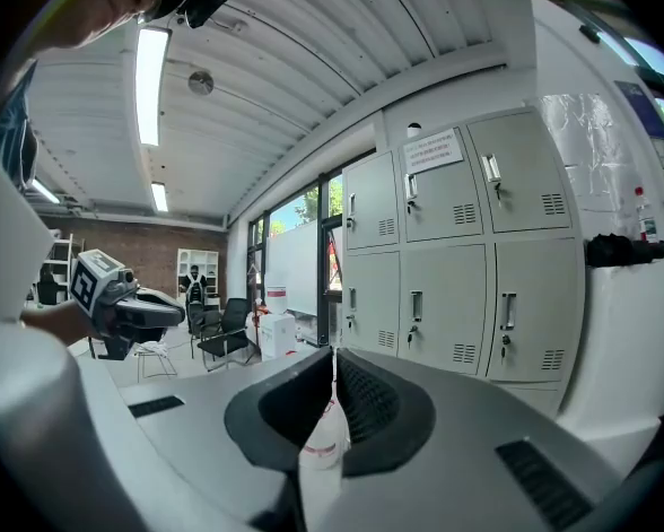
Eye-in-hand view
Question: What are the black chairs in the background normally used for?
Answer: They are normally used for sitting on.

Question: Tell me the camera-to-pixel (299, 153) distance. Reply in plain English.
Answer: The depth is 189.9 centimeters.

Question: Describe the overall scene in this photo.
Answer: This is a wide-angle view of an indoor room with a white ribbed ceiling, strip lights and a brick wall at the far end. A gripper in the foreground is holding a pale object, and a bank of metal cabinets stands on the right. Chairs, shelves and a person can be seen in the background near the windows.

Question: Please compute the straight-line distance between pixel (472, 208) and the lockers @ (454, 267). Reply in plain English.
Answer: Just about 20.6 centimeters.

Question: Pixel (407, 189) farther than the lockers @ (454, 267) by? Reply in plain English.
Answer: Depth difference is 12.6 centimeters.

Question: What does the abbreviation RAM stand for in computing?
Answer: Random access memory

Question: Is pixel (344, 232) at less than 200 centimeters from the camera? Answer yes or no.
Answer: yes

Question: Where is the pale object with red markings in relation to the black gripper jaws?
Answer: It is between the two black gripper jaws.

